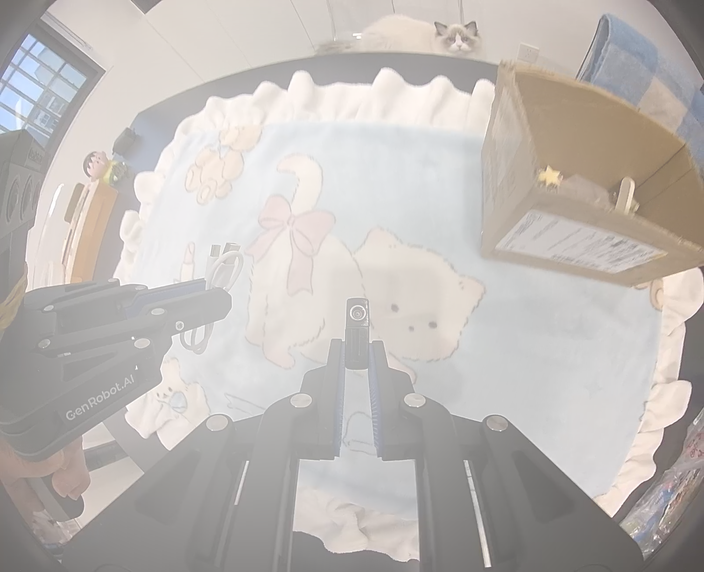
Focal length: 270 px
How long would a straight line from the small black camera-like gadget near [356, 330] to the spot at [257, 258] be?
about 7.5 inches
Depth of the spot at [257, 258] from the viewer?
about 10.8 inches
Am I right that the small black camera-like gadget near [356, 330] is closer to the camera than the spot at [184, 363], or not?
yes
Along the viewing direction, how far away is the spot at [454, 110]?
about 10.0 inches
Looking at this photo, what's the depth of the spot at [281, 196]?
about 11.1 inches
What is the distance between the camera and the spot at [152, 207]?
about 13.2 inches
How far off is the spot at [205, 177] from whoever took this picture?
about 12.5 inches
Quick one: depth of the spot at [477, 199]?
about 9.0 inches
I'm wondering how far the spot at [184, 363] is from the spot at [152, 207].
about 10.0 inches
